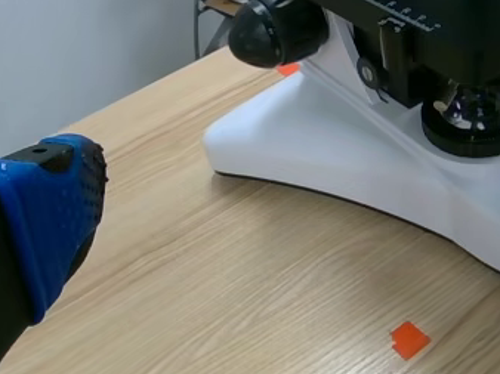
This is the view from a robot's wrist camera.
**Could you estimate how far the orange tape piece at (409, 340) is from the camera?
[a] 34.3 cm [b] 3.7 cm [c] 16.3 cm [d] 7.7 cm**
a

